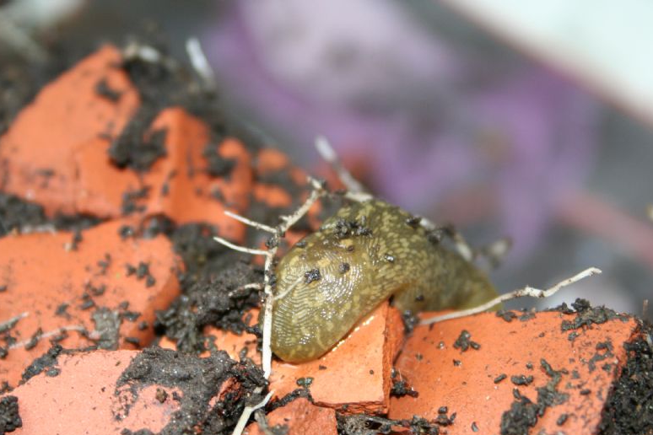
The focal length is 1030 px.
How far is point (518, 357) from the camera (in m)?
0.154
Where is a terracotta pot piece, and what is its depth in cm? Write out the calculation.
Location: (340, 366)
Endpoints: (217, 347), (393, 361)
Size in pixels = sqrt((393 - 217)^2 + (361 - 347)^2) = 177 px
Actual size: about 2.7 cm
Distance from the camera = focal length * actual size / size in pixels = 1030 * 2.7 / 177 = 15.7 cm
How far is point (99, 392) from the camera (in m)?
0.149
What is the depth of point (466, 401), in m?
0.153
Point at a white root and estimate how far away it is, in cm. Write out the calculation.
Location: (271, 260)
Endpoints: (266, 378), (309, 178)
Size in pixels = sqrt((309 - 266)^2 + (378 - 178)^2) = 205 px
Actual size: about 3.2 cm
Distance from the camera = focal length * actual size / size in pixels = 1030 * 3.2 / 205 = 16.1 cm
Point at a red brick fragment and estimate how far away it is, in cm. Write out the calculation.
Location: (65, 136)
Endpoints: (25, 199), (120, 56)
Size in pixels = sqrt((120 - 25)^2 + (199 - 56)^2) = 172 px
Actual size: about 3.1 cm
Distance from the camera = focal length * actual size / size in pixels = 1030 * 3.1 / 172 = 18.6 cm
